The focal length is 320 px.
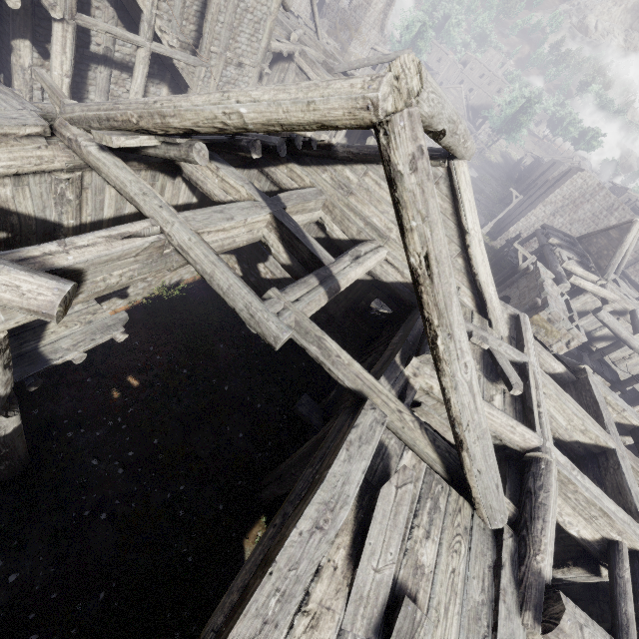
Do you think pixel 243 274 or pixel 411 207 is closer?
pixel 411 207

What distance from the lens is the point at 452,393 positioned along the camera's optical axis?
12.2 feet

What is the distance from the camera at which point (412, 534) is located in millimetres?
3703

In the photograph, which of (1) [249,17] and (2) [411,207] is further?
(1) [249,17]

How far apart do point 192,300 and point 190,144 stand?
23.2 ft

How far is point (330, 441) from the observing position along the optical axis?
14.1ft

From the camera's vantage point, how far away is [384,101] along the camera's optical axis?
292cm

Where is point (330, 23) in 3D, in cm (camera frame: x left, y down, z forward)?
(-133, -3434, 3706)

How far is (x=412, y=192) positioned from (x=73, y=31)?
12.4m

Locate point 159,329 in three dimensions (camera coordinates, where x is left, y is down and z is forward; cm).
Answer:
(488, 32, 973)

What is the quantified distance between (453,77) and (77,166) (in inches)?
3052

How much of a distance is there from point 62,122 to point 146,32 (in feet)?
28.9

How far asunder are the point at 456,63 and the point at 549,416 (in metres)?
76.3

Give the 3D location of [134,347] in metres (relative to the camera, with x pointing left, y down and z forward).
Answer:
(5.20, 0.80, 8.97)

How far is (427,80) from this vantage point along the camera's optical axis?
117 inches

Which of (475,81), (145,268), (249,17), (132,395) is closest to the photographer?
(145,268)

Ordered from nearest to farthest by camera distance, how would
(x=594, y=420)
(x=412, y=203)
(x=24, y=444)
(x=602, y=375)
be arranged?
(x=412, y=203)
(x=24, y=444)
(x=594, y=420)
(x=602, y=375)

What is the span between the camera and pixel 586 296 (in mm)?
18688

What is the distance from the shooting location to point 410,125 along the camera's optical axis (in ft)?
9.49

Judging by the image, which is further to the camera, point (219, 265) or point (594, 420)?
point (594, 420)

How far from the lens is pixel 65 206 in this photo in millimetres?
5770

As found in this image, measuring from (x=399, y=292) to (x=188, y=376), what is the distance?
6.44 m

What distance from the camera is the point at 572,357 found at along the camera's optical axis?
2056 centimetres
